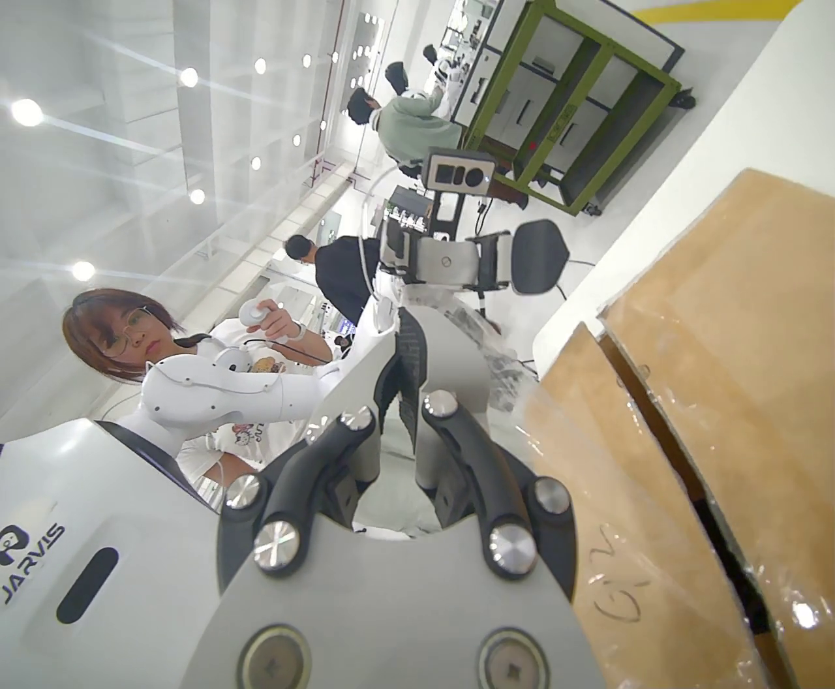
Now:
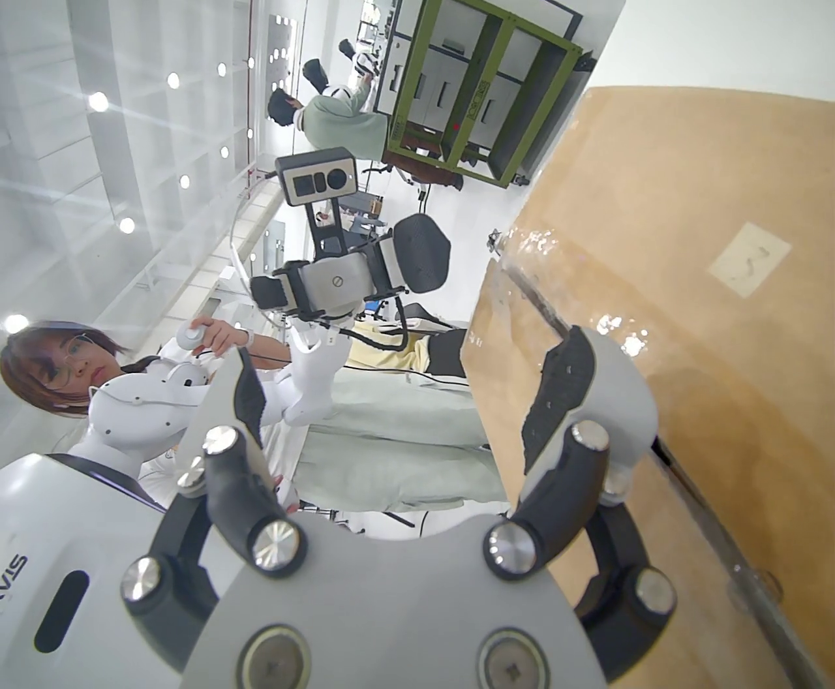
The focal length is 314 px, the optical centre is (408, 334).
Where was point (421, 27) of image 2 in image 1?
[514, 43]
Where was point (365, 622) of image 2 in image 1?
on the gripper
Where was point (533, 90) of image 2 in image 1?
[620, 119]
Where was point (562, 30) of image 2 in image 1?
[661, 62]
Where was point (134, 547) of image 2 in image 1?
[164, 531]
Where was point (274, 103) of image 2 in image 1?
[354, 101]
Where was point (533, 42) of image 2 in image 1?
[628, 71]
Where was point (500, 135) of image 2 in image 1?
[577, 161]
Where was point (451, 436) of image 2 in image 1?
hidden
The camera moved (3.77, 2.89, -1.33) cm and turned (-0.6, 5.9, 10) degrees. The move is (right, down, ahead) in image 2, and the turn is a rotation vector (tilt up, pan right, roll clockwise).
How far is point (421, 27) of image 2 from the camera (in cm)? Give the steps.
Same point in image 1: (514, 43)
Lens distortion: too large to triangulate
Depth by eye ~ 109.7 cm
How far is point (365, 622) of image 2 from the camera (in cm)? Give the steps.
Same point in image 1: it moves with the camera, so can't triangulate
Depth by eye ~ 4.9 cm
